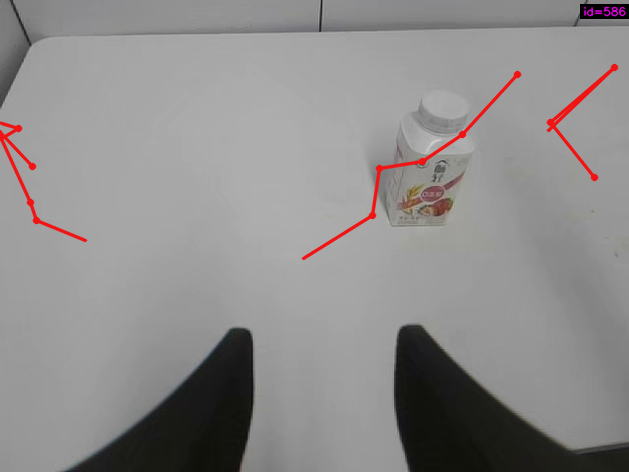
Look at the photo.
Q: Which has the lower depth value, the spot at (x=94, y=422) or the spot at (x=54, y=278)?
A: The spot at (x=94, y=422).
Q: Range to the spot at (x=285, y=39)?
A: 26.3 inches.
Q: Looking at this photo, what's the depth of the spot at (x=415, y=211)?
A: 17.4 inches.
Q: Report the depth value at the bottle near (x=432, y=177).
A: 16.1 inches.
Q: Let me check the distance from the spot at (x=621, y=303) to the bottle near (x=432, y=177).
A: 7.5 inches.
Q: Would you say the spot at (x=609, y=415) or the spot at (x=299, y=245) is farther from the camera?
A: The spot at (x=299, y=245).
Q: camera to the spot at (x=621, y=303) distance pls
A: 16.2 inches.
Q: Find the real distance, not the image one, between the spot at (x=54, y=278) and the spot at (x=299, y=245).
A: 8.2 inches.
